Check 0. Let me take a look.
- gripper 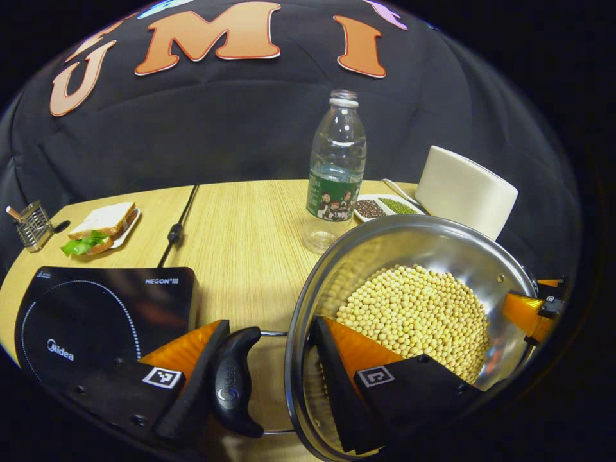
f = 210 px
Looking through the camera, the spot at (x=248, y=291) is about 8 inches away.
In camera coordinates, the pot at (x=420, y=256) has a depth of 9 inches.
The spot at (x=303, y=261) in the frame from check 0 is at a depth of 11 inches.
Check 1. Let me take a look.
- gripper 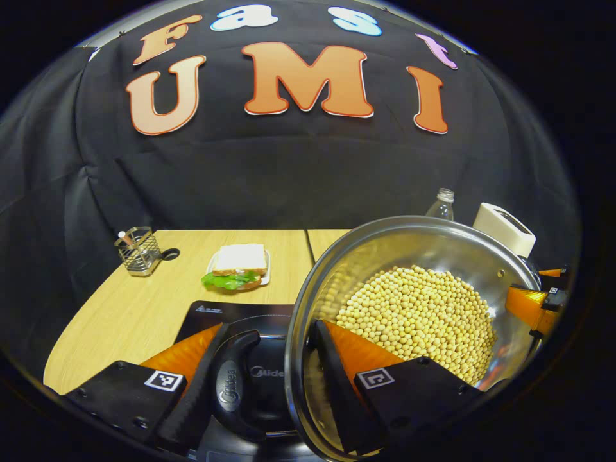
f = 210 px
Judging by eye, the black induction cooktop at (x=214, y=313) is 10 inches from the camera.
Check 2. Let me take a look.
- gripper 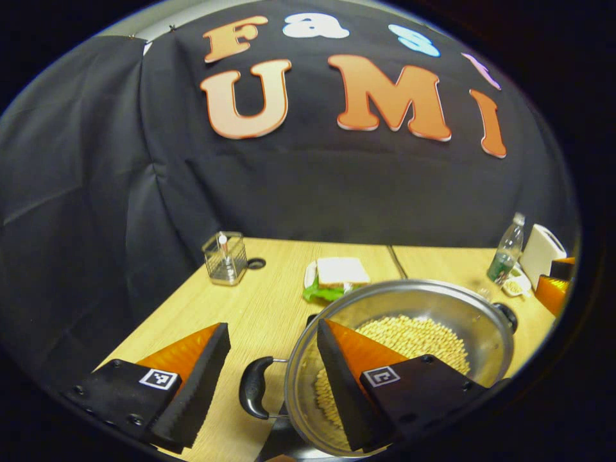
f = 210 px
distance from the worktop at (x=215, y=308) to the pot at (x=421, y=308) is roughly 14 inches
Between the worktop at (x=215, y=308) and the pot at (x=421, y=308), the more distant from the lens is the worktop.
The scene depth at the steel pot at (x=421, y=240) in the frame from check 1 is 8 inches.
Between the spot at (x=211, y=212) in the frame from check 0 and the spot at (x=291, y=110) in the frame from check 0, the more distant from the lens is the spot at (x=291, y=110) in the frame from check 0.
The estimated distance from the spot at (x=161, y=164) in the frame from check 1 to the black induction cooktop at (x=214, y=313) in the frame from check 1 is 22 inches.
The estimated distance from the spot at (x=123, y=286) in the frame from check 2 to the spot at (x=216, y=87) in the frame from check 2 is 31 inches.
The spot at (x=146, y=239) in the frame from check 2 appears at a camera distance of 20 inches.
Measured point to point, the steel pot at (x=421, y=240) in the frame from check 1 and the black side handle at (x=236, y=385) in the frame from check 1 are 9 inches apart.
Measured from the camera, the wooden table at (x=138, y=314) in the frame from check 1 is 10 inches away.
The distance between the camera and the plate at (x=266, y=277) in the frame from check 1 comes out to 16 inches.
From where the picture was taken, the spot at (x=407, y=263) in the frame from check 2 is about 20 inches away.
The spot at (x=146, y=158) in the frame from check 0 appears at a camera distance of 14 inches.
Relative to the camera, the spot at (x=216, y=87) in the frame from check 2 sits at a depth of 18 inches.
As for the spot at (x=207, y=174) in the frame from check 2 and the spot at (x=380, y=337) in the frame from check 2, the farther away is the spot at (x=207, y=174) in the frame from check 2.
